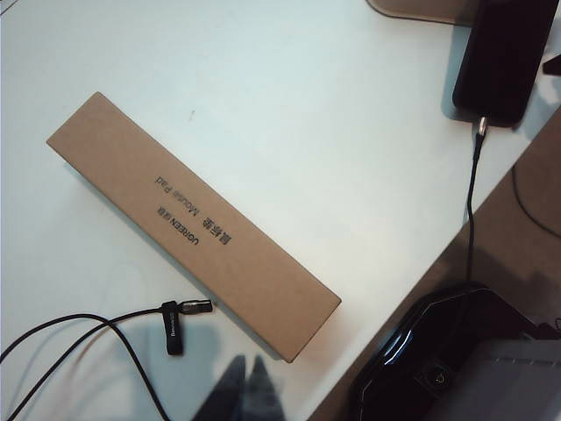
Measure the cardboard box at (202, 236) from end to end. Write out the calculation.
True span ≈ 29.2 cm
Opposite edges: (67, 119), (315, 334)
Span in the image = √((315 − 67)² + (334 − 119)²) = 328 px
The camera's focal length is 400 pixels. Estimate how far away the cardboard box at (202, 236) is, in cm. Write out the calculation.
Depth = focal length × true span ÷ span in the image = 400 × 29.2 ÷ 328 = 35.6 cm
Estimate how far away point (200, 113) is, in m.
0.437
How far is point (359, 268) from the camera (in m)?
0.398
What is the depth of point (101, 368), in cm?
38.1
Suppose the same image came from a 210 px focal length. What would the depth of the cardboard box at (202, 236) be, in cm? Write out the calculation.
Depth = focal length × true span ÷ span in the image = 210 × 29.2 ÷ 328 = 18.7 cm
